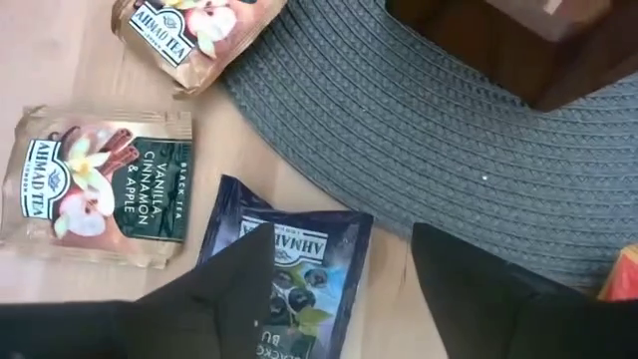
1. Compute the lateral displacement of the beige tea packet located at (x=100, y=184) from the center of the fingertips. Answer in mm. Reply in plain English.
Measured sideways from the fingers, the position of the beige tea packet located at (x=100, y=184) is 102 mm to the left.
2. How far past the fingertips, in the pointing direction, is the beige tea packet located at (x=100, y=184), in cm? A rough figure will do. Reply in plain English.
The approach-axis offset between the TCP and the beige tea packet located at (x=100, y=184) is 3 cm.
